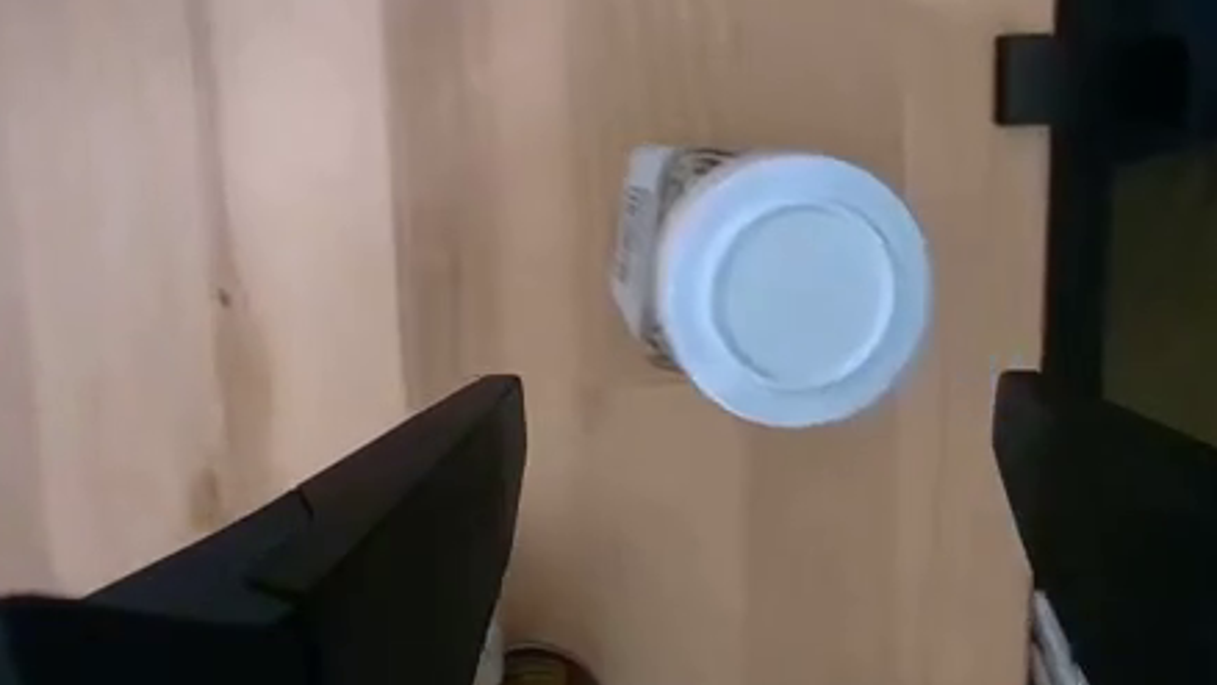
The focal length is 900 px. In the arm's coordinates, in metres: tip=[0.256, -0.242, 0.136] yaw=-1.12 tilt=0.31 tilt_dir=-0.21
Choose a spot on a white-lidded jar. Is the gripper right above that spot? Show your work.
White-lidded jar: pixel (772, 259)
Where the gripper would land: (689, 365)
Error right in the picture ~ 0.014 m
Error up in the picture ~ 0.017 m
Picture right, in the arm's axes = (cos(yaw), sin(yaw)) = (cos(-1.12), sin(-1.12)) = (0.436, -0.900)
Picture up, in the arm's axes = (-sin(yaw), cos(yaw)) = (0.900, 0.436)
Move = error right * picture right + error up * picture up = 0.014 * (0.436, -0.900) + 0.017 * (0.900, 0.436) = (0.021, -0.005) m
New position = tip + move = (0.256, -0.242) + (0.021, -0.005) = (0.277, -0.247) m
Length of the move = sqrt(0.021**2 + (-0.005)**2) = 0.022 m
Lined up (within 0.02 m)? 0.022 >= 0.02, so no
